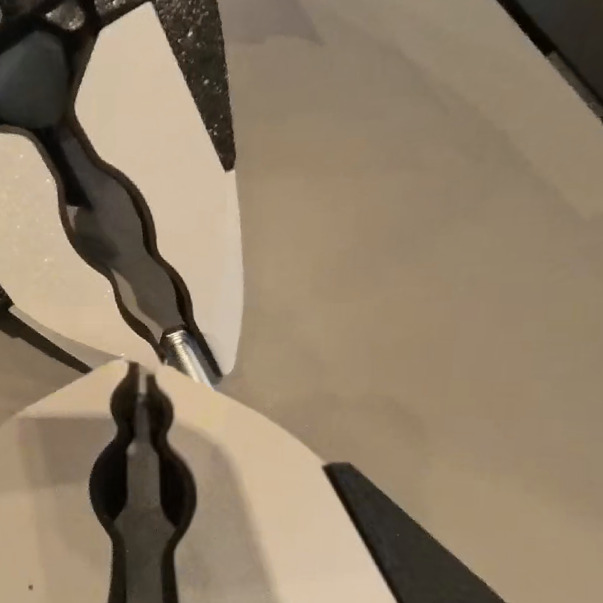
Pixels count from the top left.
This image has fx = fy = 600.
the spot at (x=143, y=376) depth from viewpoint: 16 cm.
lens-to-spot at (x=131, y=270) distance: 20 cm.
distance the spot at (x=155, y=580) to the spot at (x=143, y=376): 5 cm.
